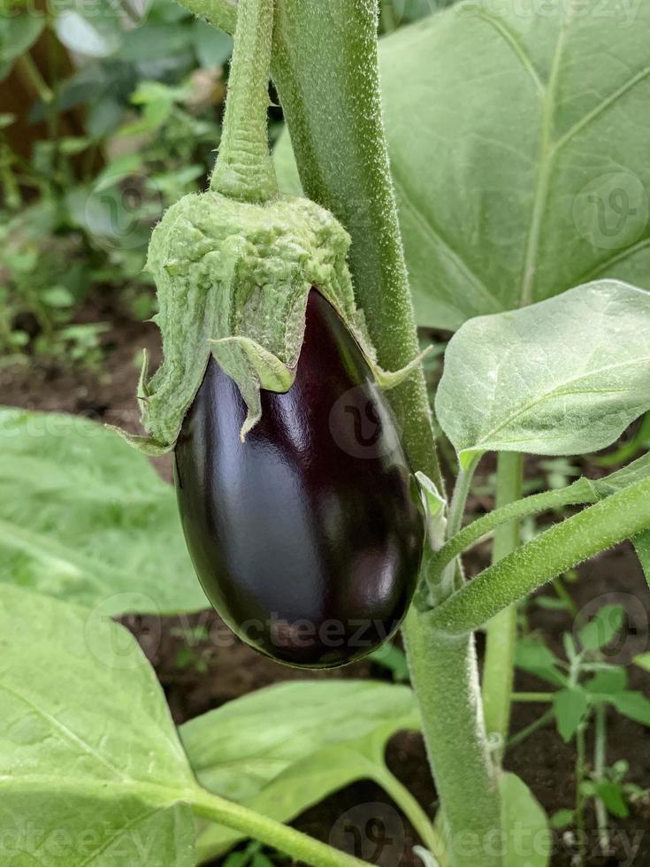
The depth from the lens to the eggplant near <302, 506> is 14.3 inches.
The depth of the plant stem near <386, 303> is 15.6 inches.
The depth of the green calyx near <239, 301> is 14.3 inches.
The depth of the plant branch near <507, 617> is 19.8 inches.
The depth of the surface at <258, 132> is 14.2 inches.
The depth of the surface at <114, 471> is 24.6 inches.
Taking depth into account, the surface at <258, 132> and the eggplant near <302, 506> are 3.9 inches apart.
